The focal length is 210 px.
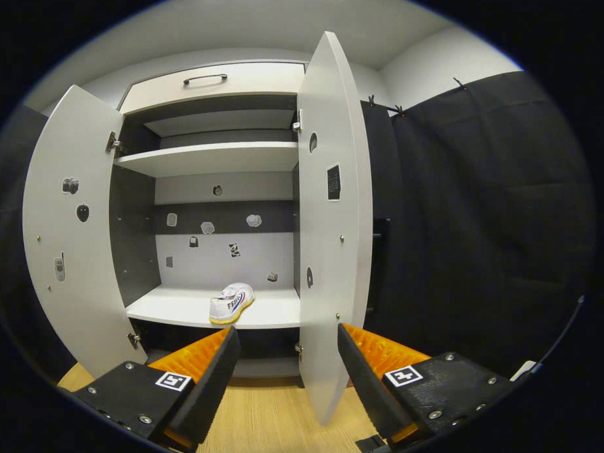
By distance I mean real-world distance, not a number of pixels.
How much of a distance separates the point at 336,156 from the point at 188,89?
1.603ft

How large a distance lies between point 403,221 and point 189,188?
989mm

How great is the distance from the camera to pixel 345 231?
203 mm

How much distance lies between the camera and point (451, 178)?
2.548ft

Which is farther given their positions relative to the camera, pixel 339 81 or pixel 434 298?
pixel 434 298

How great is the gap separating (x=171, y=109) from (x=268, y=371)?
0.903 meters

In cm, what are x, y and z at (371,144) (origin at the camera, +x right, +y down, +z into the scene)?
(36.6, -47.8, 95.2)

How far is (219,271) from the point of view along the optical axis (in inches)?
26.44

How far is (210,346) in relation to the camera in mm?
104

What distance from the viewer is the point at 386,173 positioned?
3.196 feet

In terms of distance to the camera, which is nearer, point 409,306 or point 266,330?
point 266,330

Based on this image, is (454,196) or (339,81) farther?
(454,196)

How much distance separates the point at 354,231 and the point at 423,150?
1.046 meters

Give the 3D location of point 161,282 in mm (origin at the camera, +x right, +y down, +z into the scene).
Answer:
(-528, 241, 626)

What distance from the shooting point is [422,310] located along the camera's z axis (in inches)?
34.18

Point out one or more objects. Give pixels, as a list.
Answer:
- handle (208, 79)

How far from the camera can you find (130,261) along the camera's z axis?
1.473ft

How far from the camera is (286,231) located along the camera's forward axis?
0.706m
